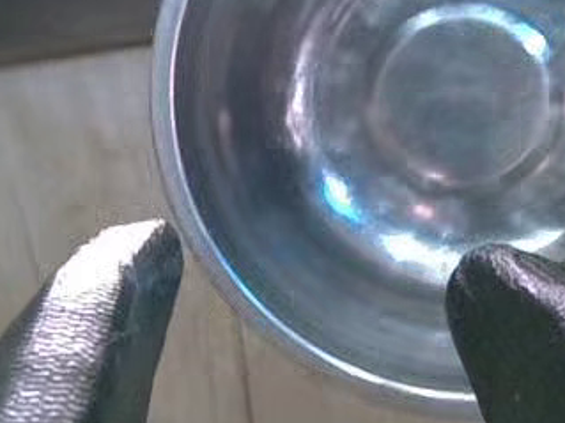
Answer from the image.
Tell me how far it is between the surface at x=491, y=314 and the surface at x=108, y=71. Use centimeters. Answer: 53.2 centimeters
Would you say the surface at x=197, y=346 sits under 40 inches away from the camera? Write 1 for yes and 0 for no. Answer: 1
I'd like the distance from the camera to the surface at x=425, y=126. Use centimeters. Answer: 21.1 centimeters
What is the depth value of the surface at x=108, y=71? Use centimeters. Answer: 58.0 centimeters
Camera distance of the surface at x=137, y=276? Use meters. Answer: 0.083 meters
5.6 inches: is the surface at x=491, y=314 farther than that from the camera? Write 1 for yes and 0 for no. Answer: 0
